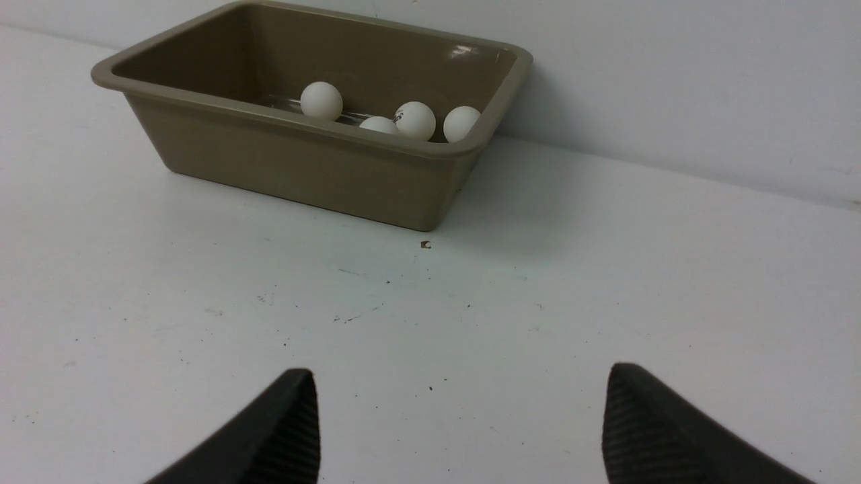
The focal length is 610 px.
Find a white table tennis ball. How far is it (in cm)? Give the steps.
Position in the image: (321, 103)
Opposite edges: (301, 95), (342, 105)
Span in pixels = sqrt((342 - 301)**2 + (105 - 95)**2) = 42 px
Real span ~ 3.9 cm
Depth = focal length * real span / span in pixels = 610 * 3.9 / 42 = 56.6 cm
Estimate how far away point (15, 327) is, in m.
0.373
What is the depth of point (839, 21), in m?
0.483
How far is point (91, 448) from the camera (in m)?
0.314
